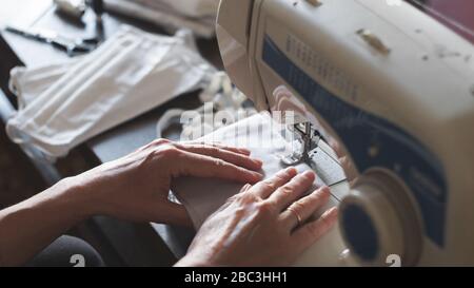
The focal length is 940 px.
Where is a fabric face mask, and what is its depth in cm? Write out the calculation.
Position in the image: (105, 90)
Opposite edges: (6, 130), (196, 52)
Size in pixels = sqrt((196 - 6)**2 + (130 - 52)**2) = 205 px
True size ~ 18.1 cm
Depth = focal length * true size / size in pixels = 940 * 18.1 / 205 = 83.0 cm
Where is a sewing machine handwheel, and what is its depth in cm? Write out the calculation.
Position in the image: (380, 221)
Opposite edges: (366, 173), (401, 264)
Size in pixels = sqrt((401 - 366)**2 + (264 - 173)**2) = 97 px
True size ~ 5.7 cm
Depth = focal length * true size / size in pixels = 940 * 5.7 / 97 = 55.2 cm
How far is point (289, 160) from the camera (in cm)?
68.6
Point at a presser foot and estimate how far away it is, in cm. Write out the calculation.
Position in the image: (303, 145)
Opposite edges: (294, 165), (311, 126)
Size in pixels = sqrt((311 - 294)**2 + (165 - 126)**2) = 43 px
True size ~ 3.1 cm
Depth = focal length * true size / size in pixels = 940 * 3.1 / 43 = 67.8 cm
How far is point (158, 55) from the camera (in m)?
0.858
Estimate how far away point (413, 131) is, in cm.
52.3
